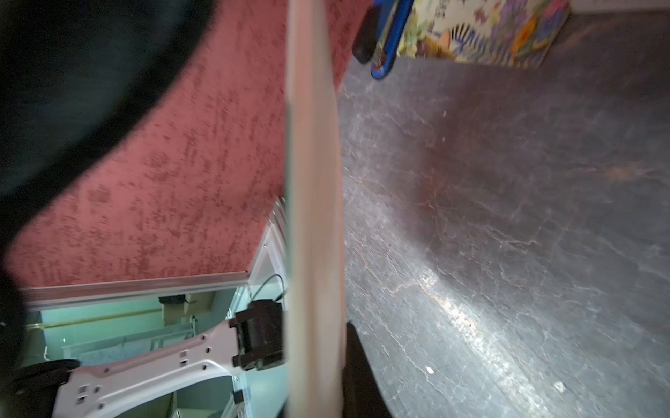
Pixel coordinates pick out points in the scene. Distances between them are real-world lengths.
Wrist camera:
> Q: distance between the spot at x=592, y=385 and the spot at x=233, y=146?
57.4 centimeters
> Q: distance between the spot at x=396, y=206 and the spot at x=201, y=77?
38.7 centimeters
> Q: distance between the spot at x=139, y=213 and the spot at x=568, y=188?
67.7 centimeters
> Work out how far the spot at x=201, y=77 is from the camera's viewpoint.
40.8 centimeters
> distance from camera to the spot at x=139, y=213?
49.8 centimeters
